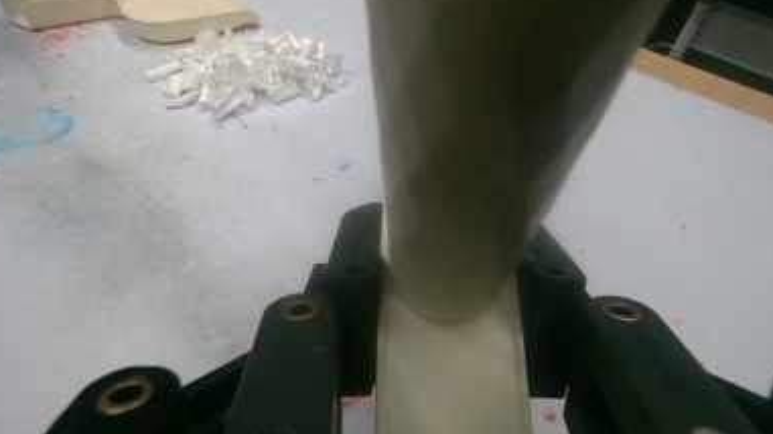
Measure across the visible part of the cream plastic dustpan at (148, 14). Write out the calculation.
Real size ~ 20.4 cm
Endpoints: (7, 14), (256, 14)
Apparent size = 256 - 7 = 249 px
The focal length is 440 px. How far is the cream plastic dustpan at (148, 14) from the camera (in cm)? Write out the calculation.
Depth = focal length * real size / apparent size = 440 * 20.4 / 249 = 36.0 cm
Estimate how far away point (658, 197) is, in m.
0.282
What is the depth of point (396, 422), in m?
0.074
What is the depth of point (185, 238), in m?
0.234
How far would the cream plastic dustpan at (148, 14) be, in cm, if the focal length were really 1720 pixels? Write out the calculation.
Depth = focal length * real size / apparent size = 1720 * 20.4 / 249 = 140.9 cm
